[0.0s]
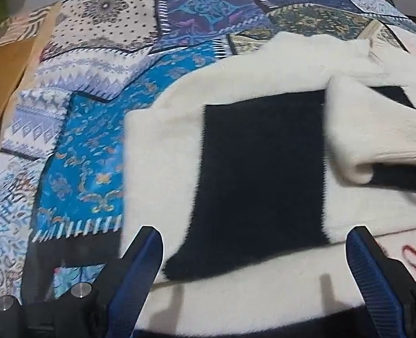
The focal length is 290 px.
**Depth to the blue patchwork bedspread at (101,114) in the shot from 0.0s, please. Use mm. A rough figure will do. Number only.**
403

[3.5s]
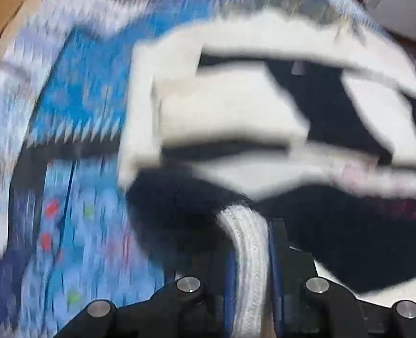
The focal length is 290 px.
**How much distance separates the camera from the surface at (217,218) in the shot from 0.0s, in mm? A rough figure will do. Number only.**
195

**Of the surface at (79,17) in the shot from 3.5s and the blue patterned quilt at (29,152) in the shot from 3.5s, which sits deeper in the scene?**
surface at (79,17) in the shot from 3.5s

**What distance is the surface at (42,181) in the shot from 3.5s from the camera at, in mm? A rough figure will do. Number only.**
248

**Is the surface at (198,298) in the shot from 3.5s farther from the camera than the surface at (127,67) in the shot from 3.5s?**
no

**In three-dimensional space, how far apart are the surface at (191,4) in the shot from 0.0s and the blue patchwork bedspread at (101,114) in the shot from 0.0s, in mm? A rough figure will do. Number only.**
273

